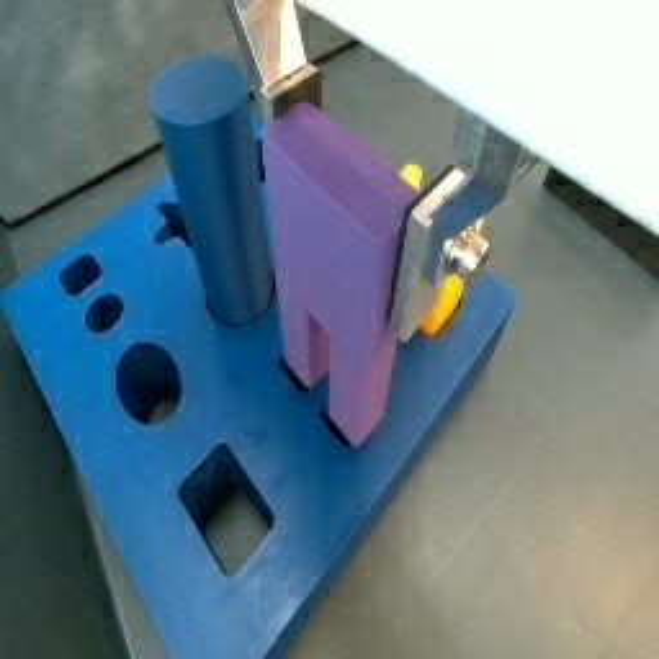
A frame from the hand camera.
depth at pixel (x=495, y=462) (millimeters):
251
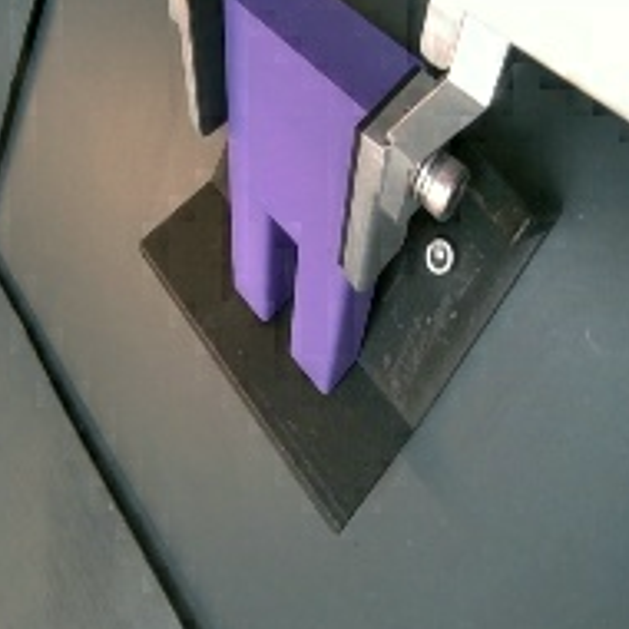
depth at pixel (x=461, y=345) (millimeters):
186
